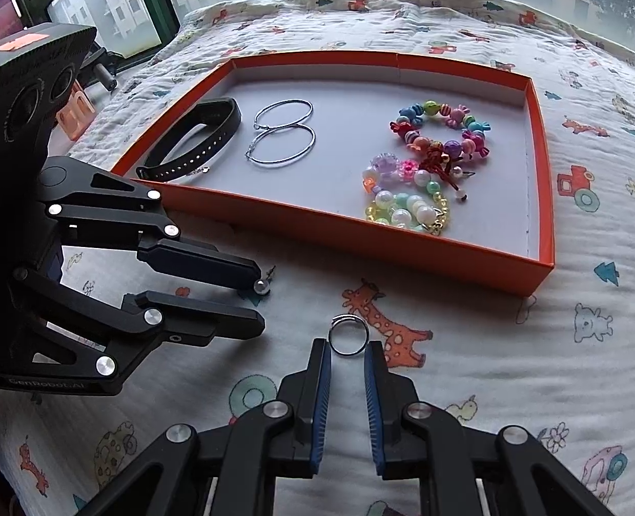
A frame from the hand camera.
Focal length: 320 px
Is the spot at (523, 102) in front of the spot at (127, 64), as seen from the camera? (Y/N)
Y.

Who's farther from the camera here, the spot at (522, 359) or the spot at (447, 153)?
spot at (447, 153)

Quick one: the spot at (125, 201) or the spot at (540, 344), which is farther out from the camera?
spot at (125, 201)

